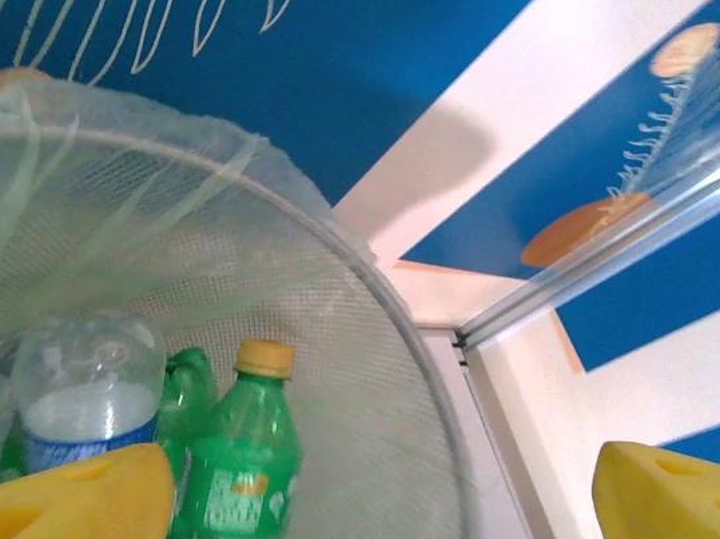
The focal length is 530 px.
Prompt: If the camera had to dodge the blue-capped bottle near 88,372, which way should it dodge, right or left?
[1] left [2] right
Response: 2

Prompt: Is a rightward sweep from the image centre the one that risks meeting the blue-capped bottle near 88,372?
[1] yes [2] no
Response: 2

